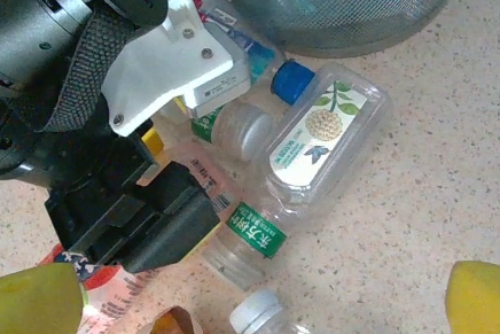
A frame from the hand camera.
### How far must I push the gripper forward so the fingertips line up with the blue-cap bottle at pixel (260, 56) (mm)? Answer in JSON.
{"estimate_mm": 278}

